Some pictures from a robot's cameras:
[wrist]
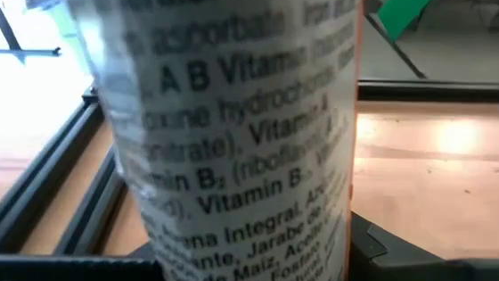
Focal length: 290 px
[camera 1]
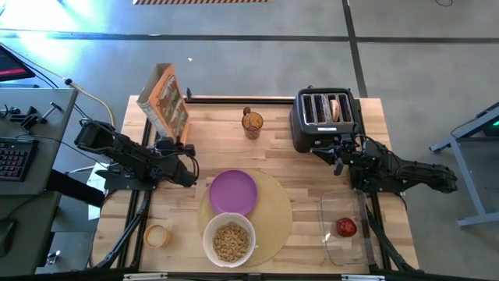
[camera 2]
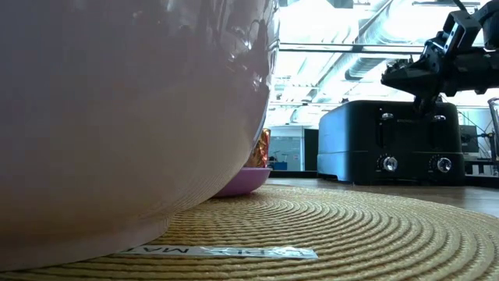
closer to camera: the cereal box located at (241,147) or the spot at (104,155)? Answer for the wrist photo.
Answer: the cereal box located at (241,147)
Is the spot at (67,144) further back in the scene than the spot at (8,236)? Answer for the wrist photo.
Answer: yes
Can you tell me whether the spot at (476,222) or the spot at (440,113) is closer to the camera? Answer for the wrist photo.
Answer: the spot at (476,222)
